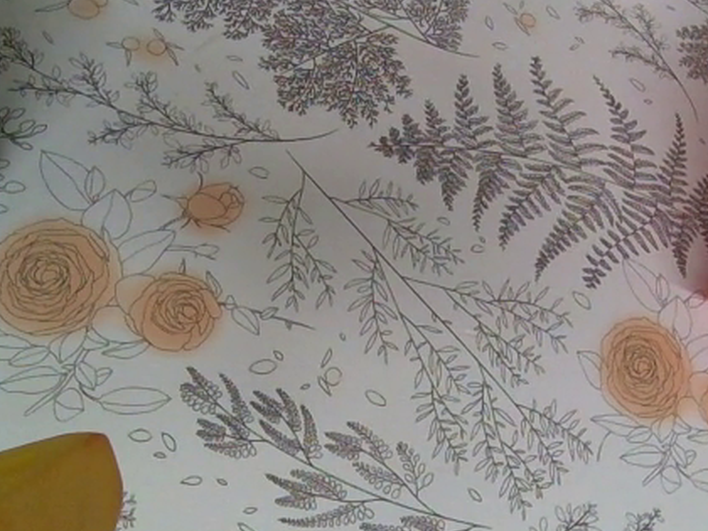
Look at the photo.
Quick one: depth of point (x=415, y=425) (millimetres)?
Roughly 232 millimetres
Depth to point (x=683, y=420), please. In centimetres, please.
Roughly 24.6 centimetres
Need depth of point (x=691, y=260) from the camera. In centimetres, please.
Roughly 26.6 centimetres
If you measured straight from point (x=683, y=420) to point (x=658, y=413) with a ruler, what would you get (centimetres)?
Roughly 1.1 centimetres
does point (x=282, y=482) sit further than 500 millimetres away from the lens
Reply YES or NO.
NO
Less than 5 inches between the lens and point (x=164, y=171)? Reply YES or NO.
NO
